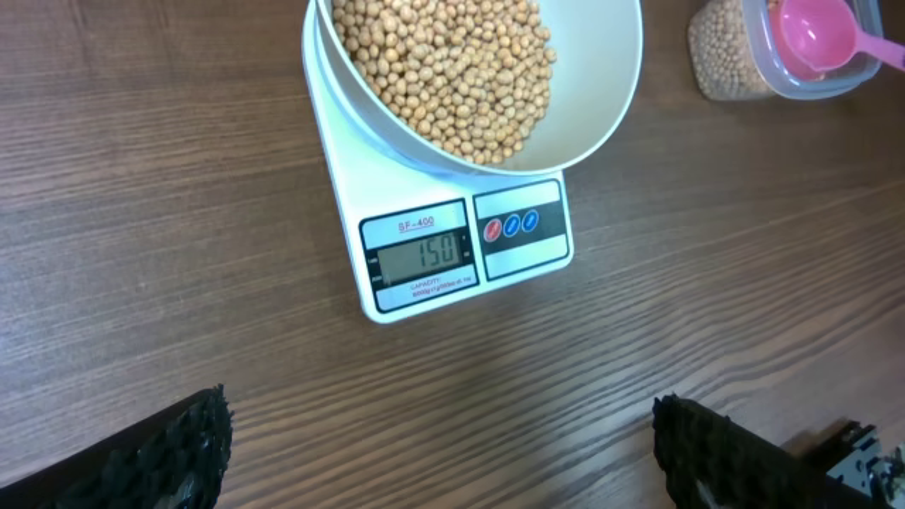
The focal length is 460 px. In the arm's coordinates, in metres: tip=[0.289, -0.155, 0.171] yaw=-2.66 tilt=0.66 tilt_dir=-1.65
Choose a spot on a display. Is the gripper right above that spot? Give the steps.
Display: at (416, 259)
Going straight down, the gripper lands at: (331, 338)
Error right in the image ≈ 0.046 m
Error up in the image ≈ 0.046 m
Image right, in the arm's axes = (cos(yaw), sin(yaw)) = (cos(-2.66), sin(-2.66)) = (-0.886, -0.463)
Image up, in the arm's axes = (-sin(yaw), cos(yaw)) = (0.463, -0.886)
Move = error right × image right + error up × image up = 0.046 × (-0.886, -0.463) + 0.046 × (0.463, -0.886) = (-0.019, -0.062) m
New position = tip + move = (0.289, -0.155) + (-0.019, -0.062) = (0.270, -0.217) m
Distance to move = √((-0.019)² + (-0.062)²) = 0.065 m
Lined up (within 0.02 m)? 0.065 ≥ 0.02, so no
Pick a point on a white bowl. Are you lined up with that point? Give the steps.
White bowl: at (596, 26)
Going straight down, the gripper lands at: (331, 338)
Error right in the image ≈ 0.128 m
Error up in the image ≈ 0.177 m
Image right, in the arm's axes = (cos(yaw), sin(yaw)) = (cos(-2.66), sin(-2.66)) = (-0.886, -0.463)
Image up, in the arm's axes = (-sin(yaw), cos(yaw)) = (0.463, -0.886)
Move = error right × image right + error up × image up = 0.128 × (-0.886, -0.463) + 0.177 × (0.463, -0.886) = (-0.031, -0.216) m
New position = tip + move = (0.289, -0.155) + (-0.031, -0.216) = (0.258, -0.371) m
Distance to move = √((-0.031)² + (-0.216)²) = 0.218 m
Lined up (within 0.02 m)? 0.218 ≥ 0.02, so no
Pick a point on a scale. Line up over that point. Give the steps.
Scale: at (454, 233)
Going straight down, the gripper lands at: (331, 338)
Error right in the image ≈ 0.069 m
Error up in the image ≈ 0.063 m
Image right, in the arm's axes = (cos(yaw), sin(yaw)) = (cos(-2.66), sin(-2.66)) = (-0.886, -0.463)
Image up, in the arm's axes = (-sin(yaw), cos(yaw)) = (0.463, -0.886)
Move = error right × image right + error up × image up = 0.069 × (-0.886, -0.463) + 0.063 × (0.463, -0.886) = (-0.032, -0.088) m
New position = tip + move = (0.289, -0.155) + (-0.032, -0.088) = (0.257, -0.243) m
Distance to move = √((-0.032)² + (-0.088)²) = 0.094 m
Lined up before the move (within 0.02 m)? 0.094 ≥ 0.02, so no
